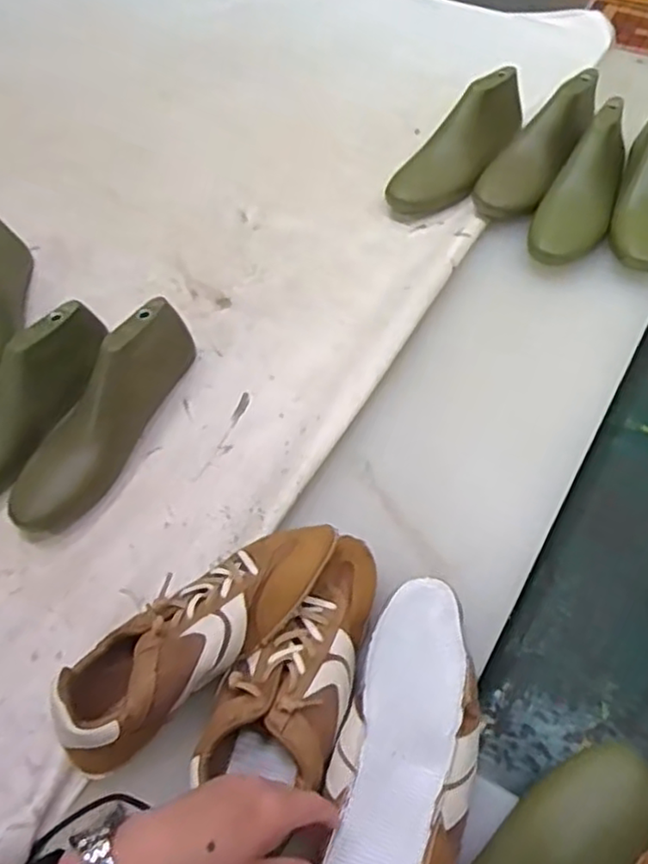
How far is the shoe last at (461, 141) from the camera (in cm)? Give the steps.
Edges: (516, 70), (395, 213)
Physical span ≈ 25.4 cm
Apparent span = √((516 - 395)² + (213 - 70)²) = 187 px
Focal length ≈ 680 px
Distance from the camera = focal length · physical span / apparent span = 680 · 25.4 / 187 = 92.4 cm
